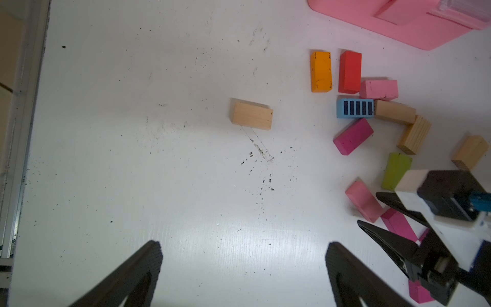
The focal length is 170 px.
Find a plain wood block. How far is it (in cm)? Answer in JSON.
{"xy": [254, 116], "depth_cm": 25.6}
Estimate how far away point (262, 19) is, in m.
0.28
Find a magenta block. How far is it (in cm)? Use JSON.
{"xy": [358, 132], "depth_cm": 27.4}
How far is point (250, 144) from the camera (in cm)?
26.7
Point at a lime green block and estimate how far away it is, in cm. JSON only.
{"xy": [399, 161], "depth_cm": 28.4}
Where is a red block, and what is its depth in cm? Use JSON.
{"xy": [350, 61], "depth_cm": 27.7}
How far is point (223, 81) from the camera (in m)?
0.27
